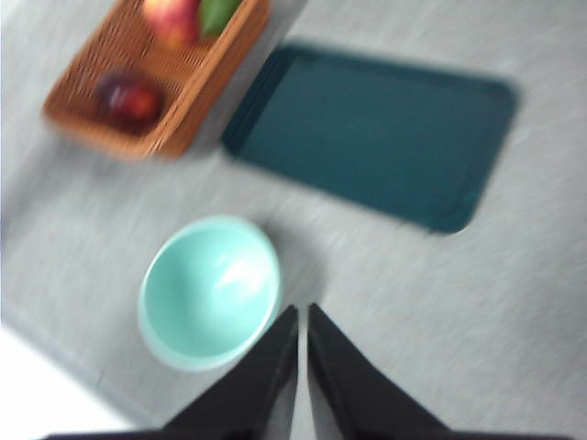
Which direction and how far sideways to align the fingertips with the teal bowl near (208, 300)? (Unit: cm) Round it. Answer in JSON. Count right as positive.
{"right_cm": -9}
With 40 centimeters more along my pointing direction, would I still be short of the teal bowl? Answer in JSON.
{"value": false}
